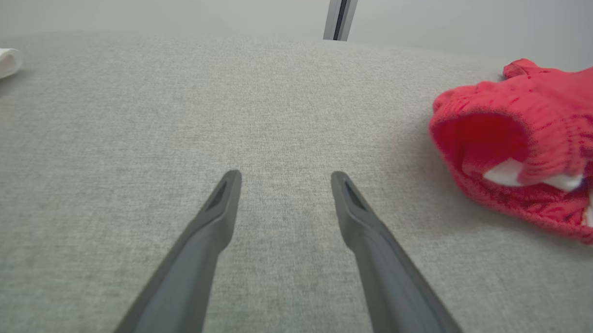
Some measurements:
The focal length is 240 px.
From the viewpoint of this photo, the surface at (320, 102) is 202 millimetres away.
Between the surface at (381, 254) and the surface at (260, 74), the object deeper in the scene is the surface at (260, 74).
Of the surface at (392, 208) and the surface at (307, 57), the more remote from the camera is the surface at (307, 57).
